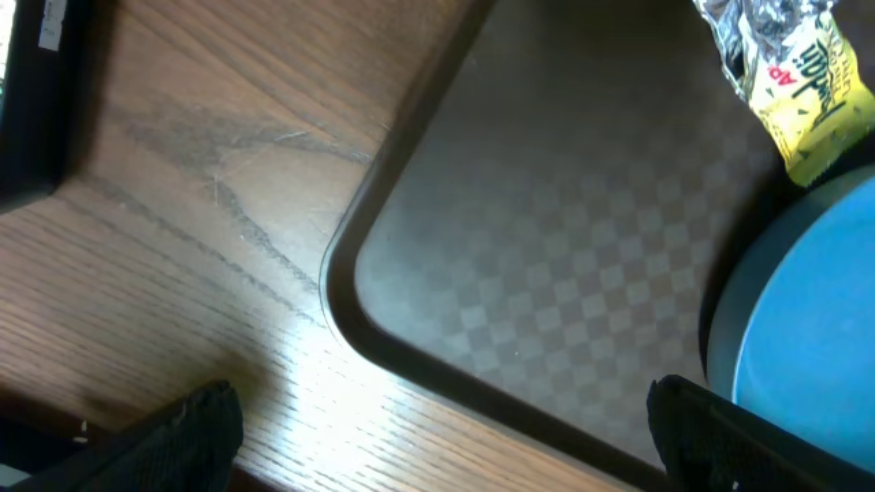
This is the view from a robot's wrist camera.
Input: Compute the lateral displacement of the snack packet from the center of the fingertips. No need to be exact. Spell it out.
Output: Sixteen centimetres right.
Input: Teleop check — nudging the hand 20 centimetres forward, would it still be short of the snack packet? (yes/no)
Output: No.
